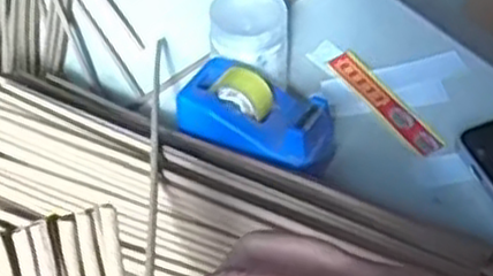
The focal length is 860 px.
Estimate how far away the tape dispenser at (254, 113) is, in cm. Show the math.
Edges: (177, 93), (334, 147)
Real span ≈ 11.1 cm
Span in pixels = √((334 - 177)² + (147 - 93)²) = 166 px
Distance = focal length × real span / span in pixels = 860 × 11.1 / 166 = 57.5 cm
